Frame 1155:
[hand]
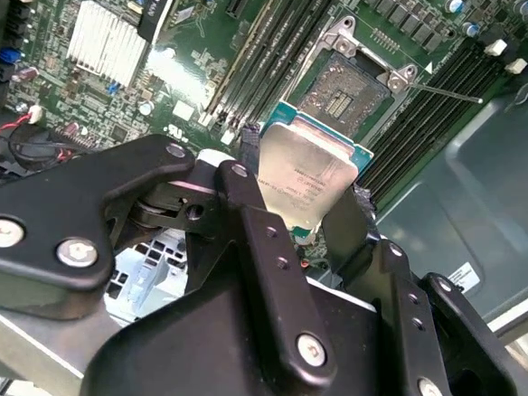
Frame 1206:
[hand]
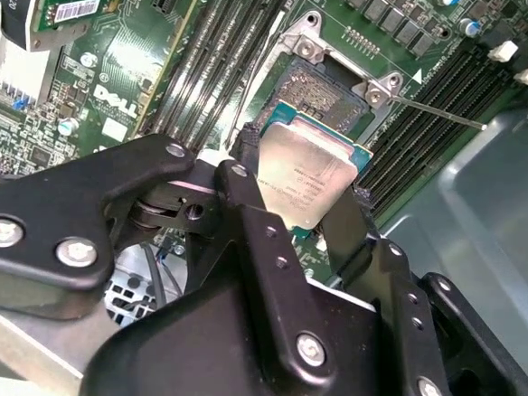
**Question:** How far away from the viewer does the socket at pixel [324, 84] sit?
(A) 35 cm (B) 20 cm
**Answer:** B

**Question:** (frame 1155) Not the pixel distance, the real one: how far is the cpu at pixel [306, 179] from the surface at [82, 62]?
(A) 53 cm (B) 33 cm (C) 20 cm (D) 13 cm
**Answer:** C

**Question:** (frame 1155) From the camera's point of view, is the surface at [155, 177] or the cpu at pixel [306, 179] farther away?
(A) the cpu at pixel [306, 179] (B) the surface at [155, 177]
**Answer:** A

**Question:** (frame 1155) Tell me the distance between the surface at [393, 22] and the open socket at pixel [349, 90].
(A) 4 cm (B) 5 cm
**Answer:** B

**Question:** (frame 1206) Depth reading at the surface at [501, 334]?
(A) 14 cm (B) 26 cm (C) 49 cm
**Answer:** A

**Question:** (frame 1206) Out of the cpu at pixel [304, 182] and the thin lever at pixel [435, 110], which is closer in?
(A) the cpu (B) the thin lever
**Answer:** A

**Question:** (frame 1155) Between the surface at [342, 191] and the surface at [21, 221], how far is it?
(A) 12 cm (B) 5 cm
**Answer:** A

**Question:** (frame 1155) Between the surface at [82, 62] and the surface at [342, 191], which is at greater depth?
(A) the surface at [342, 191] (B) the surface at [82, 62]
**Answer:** B

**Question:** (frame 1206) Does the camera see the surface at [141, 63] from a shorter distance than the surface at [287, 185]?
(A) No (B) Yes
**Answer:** A

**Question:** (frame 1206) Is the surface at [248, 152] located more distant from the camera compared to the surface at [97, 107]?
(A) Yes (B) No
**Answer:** B

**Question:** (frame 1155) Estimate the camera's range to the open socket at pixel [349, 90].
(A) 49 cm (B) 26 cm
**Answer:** B

